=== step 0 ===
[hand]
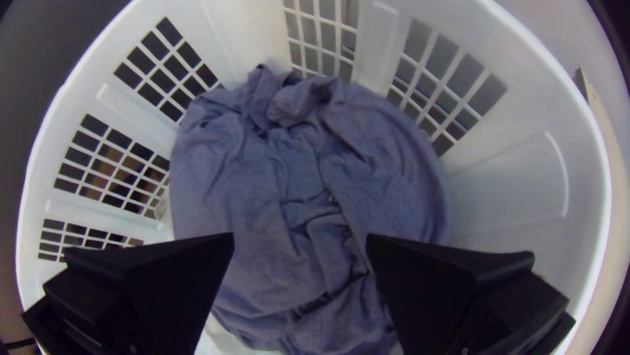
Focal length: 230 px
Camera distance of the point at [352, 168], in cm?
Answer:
Estimated at 20.0cm.
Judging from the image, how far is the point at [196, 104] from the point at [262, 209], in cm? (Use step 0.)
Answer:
They're about 15.5cm apart.
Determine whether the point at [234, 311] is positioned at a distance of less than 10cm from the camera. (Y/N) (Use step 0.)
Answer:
N.
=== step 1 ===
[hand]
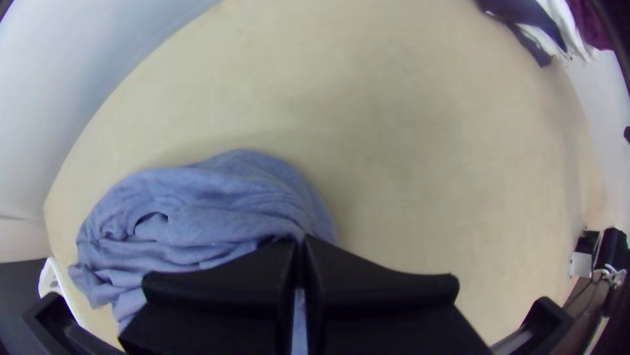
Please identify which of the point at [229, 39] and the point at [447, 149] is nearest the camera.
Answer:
the point at [447, 149]
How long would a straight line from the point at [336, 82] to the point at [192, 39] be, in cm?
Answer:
roughly 21.1cm
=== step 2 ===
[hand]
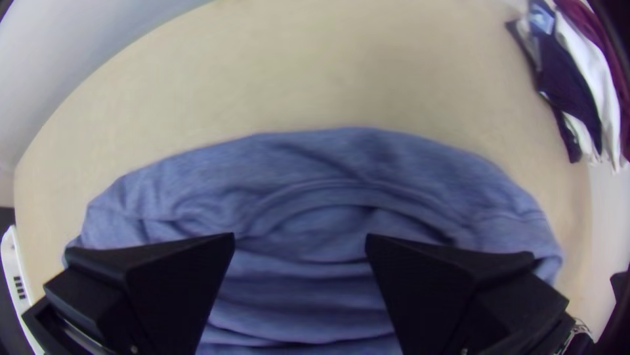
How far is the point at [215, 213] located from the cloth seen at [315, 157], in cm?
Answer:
roughly 7.8cm
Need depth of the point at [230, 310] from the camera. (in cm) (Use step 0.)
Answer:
The point at [230, 310] sits about 17.3cm away.
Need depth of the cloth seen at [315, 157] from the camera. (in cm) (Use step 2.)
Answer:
It's 15.0cm away.
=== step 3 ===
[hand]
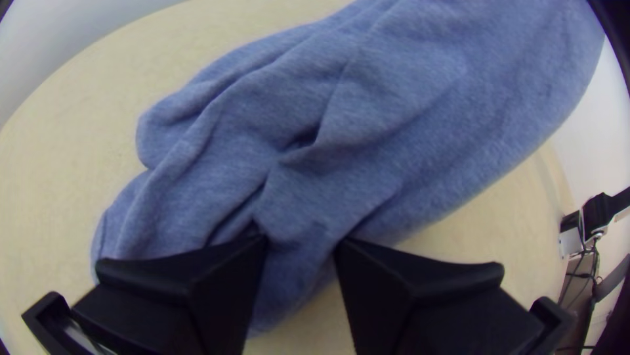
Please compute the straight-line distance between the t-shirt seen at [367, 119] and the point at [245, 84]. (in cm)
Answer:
Somewhere around 6.4cm.
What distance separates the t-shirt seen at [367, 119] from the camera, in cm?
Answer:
9.4cm, roughly.
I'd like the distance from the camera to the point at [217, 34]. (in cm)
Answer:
Looks like 19.8cm.
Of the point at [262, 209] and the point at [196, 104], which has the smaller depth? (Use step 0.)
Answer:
It's the point at [262, 209].
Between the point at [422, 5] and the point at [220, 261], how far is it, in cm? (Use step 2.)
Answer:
I get 32.5cm.
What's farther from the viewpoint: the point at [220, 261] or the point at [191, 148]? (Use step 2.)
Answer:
Looks like the point at [191, 148].
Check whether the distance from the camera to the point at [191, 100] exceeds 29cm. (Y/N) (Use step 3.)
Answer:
N.
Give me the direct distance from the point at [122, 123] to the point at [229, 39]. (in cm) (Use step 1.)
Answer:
Approximately 19.2cm.
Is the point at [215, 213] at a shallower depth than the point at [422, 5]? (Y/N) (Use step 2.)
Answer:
Y.
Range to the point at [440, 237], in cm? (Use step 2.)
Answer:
The camera is 14.5cm from the point at [440, 237].
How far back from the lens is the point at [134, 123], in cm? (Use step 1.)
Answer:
The depth is 24.1cm.
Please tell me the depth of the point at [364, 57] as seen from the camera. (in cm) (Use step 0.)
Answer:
I'd estimate 17.1cm.
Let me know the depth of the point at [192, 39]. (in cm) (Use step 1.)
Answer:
Depth: 24.3cm.
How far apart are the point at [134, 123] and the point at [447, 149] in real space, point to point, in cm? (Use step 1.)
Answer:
It's about 38.1cm.
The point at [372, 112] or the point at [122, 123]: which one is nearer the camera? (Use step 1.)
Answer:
The point at [372, 112] is closest.
